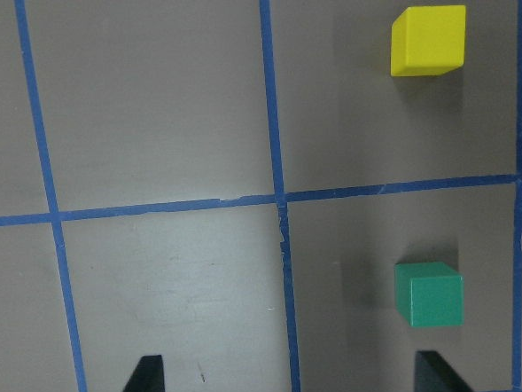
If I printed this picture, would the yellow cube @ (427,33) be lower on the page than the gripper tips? No.
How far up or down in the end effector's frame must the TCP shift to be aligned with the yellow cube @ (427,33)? It's 7.4 inches up in the gripper's frame.
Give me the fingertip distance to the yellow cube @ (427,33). Distance is 12.4 inches.
